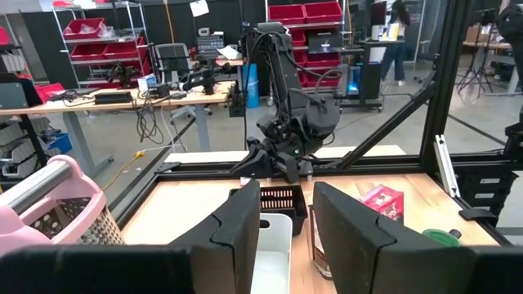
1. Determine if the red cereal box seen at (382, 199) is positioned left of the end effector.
no
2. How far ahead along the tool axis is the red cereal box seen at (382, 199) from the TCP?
25.7 centimeters
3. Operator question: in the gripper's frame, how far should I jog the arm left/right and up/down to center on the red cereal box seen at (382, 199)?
right: 17.0 centimeters, then down: 15.4 centimeters
